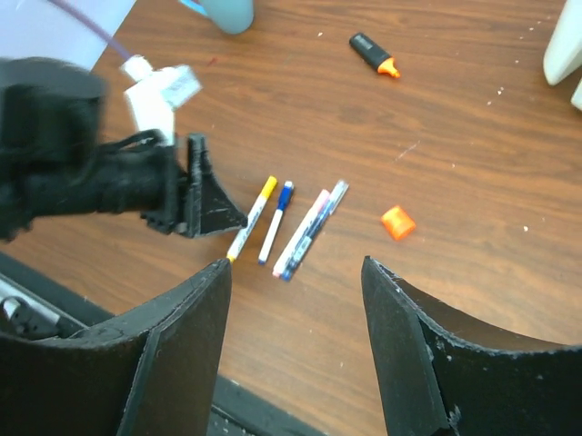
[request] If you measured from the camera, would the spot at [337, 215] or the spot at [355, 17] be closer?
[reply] The spot at [337, 215].
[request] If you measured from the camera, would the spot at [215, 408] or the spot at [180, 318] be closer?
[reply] The spot at [180, 318].
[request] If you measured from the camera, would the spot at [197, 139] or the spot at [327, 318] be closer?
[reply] The spot at [197, 139].
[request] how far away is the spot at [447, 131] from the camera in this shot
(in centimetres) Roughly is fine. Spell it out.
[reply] Forty-five centimetres.
